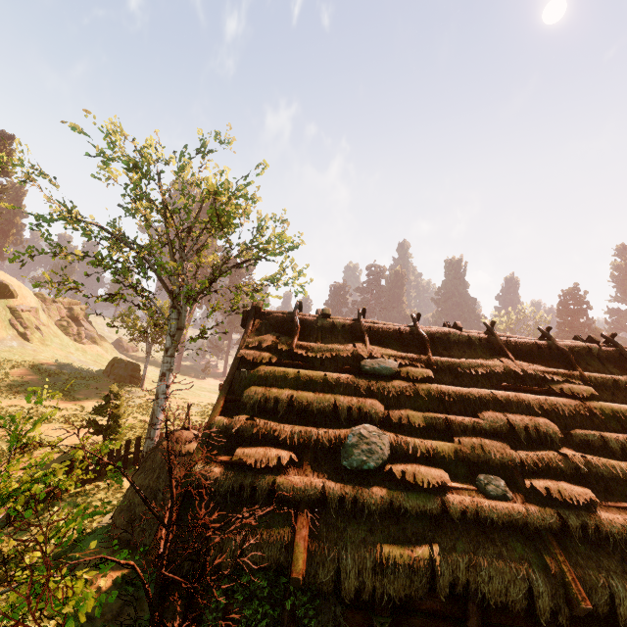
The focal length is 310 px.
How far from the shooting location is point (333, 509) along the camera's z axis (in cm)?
523

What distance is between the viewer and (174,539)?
4809 millimetres

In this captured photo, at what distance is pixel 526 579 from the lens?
4.67 metres

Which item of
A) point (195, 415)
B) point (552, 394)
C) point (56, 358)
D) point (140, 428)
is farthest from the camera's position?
point (56, 358)

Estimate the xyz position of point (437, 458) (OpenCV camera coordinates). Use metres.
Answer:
(2.43, 2.86, 6.16)

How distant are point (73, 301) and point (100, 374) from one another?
66.5 feet

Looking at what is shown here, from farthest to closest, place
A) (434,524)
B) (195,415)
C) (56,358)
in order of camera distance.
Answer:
(56,358)
(195,415)
(434,524)

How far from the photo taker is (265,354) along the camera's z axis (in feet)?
26.5

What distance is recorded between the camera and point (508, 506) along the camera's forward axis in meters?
5.36

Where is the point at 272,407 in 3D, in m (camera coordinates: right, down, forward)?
(-0.90, 2.08, 6.97)

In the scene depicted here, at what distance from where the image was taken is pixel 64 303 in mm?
44938

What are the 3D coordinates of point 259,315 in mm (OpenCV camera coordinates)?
(-1673, 75, 9648)

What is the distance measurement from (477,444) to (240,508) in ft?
15.5

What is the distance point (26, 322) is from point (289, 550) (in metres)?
44.3

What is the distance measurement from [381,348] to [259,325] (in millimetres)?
3596

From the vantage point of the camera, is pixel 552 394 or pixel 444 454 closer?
pixel 444 454

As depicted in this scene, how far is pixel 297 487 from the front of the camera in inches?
212

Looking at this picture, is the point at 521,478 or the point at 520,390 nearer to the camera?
the point at 521,478

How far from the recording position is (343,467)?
19.4ft

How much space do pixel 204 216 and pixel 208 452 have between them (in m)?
77.4

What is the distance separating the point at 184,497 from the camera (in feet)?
17.2

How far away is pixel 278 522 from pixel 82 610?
2.63 meters
